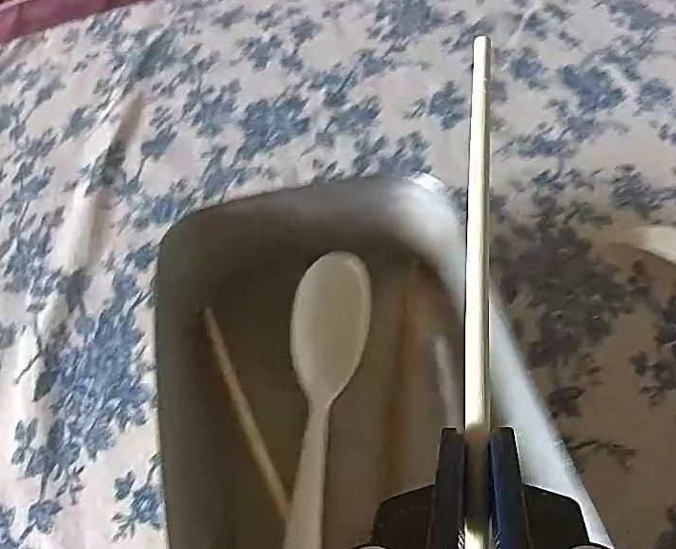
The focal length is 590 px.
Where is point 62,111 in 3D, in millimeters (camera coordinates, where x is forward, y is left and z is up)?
(428, 230, 130)

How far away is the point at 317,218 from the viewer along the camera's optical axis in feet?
0.853

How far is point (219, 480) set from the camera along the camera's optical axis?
22.0cm

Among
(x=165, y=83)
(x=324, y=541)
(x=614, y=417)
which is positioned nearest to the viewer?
(x=324, y=541)

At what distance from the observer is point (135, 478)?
0.226 meters

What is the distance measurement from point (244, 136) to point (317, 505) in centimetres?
24.6

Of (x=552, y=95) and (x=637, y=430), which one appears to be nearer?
(x=637, y=430)

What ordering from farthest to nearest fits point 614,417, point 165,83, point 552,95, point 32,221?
point 165,83 > point 552,95 > point 32,221 > point 614,417

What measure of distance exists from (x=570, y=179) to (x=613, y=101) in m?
0.107

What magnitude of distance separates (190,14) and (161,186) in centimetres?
26.6

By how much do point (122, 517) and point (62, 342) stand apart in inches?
3.99

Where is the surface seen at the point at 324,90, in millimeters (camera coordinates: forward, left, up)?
(402, 13, 129)

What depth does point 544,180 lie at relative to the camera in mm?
323

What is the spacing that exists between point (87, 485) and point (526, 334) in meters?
0.208

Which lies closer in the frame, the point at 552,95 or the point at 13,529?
the point at 13,529

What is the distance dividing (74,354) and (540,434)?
0.724 ft

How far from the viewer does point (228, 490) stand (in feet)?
0.713

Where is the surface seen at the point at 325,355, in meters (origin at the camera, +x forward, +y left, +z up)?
(0.243, 0.006, -0.033)

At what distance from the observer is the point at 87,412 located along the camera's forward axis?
24.9cm

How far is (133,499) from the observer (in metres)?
0.220

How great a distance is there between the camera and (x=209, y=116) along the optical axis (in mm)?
392

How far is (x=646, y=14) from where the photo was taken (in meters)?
0.488

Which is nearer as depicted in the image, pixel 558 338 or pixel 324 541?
pixel 324 541
